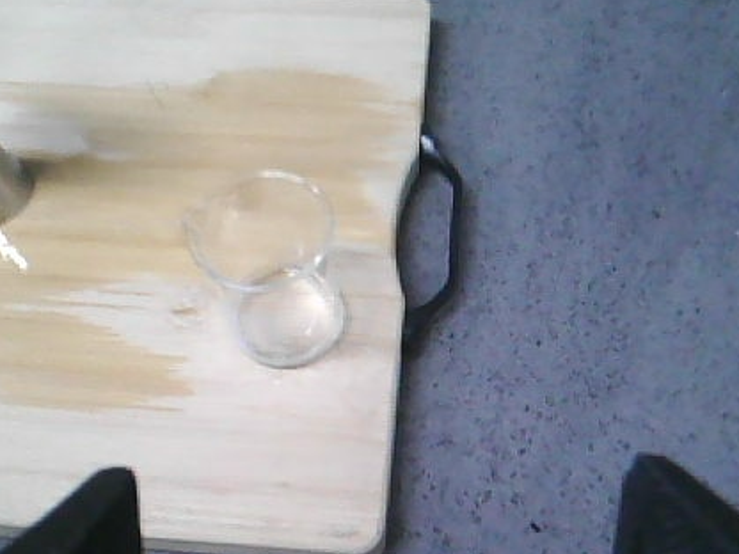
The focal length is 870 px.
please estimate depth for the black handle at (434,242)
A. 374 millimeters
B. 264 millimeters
A
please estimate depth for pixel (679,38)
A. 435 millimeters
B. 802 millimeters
A
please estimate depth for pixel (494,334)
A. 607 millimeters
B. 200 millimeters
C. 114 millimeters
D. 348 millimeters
D
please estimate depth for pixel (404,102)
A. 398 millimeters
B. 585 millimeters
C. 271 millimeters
A
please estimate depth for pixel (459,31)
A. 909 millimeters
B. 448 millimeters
B
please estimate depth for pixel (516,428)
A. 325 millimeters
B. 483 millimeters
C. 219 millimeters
A
